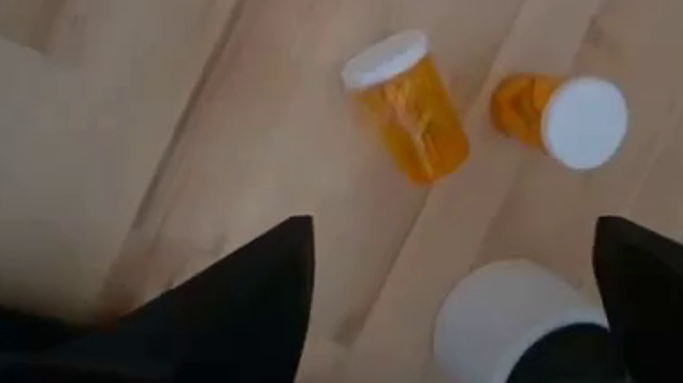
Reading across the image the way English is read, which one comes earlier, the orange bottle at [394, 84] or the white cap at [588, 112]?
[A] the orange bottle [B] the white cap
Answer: A
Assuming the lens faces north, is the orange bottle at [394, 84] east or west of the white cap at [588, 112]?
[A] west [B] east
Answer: A
